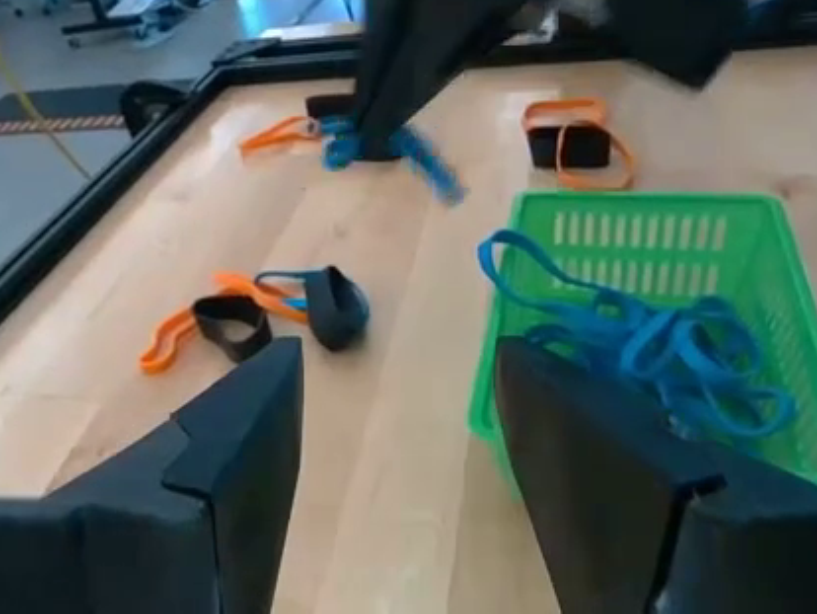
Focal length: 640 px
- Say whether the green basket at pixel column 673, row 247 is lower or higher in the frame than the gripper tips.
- In the frame, the green basket at pixel column 673, row 247 appears higher than the gripper tips.
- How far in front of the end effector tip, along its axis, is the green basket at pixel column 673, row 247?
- For the fingertips to be even with the green basket at pixel column 673, row 247, the arm must advance 7.3in.
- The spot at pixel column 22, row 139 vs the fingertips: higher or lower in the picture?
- The spot at pixel column 22, row 139 is higher in the picture.
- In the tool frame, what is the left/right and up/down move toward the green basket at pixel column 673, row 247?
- The alignment correction needed for the green basket at pixel column 673, row 247 in the end effector's frame is 5.6in right and 1.5in down.
